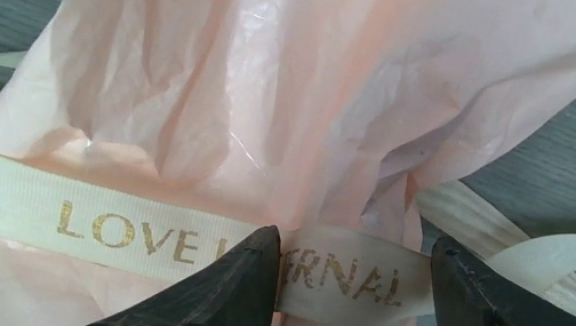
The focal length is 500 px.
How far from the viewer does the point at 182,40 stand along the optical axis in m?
0.174

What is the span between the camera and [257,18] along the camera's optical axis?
0.170 metres

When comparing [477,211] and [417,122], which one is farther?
[477,211]

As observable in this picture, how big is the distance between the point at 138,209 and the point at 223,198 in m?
0.028

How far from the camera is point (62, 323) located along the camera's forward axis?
0.185 metres

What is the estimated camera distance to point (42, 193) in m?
0.157

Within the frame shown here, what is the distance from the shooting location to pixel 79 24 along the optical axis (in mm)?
163

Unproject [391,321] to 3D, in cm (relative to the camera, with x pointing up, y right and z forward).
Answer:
(-4.6, 3.0, 13.8)

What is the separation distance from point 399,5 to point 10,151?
0.125 meters

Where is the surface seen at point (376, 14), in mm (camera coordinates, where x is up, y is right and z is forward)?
(44, 27, 146)

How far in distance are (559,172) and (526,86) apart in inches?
2.85

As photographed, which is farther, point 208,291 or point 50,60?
point 50,60

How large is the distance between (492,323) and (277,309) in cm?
7.4

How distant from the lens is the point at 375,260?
0.434 feet

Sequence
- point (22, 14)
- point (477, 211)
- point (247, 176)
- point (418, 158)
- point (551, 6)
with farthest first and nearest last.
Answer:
1. point (22, 14)
2. point (477, 211)
3. point (247, 176)
4. point (418, 158)
5. point (551, 6)

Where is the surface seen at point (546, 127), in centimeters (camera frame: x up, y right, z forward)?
(1.5, 10.5, 18.8)

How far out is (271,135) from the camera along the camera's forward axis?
0.171 meters

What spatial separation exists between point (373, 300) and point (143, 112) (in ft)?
0.317

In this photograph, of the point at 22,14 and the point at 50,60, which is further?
the point at 22,14

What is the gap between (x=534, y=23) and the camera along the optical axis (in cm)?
12.5

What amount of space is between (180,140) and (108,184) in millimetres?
27

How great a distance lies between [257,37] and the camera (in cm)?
17.0

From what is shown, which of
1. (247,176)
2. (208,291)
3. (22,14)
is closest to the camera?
(208,291)
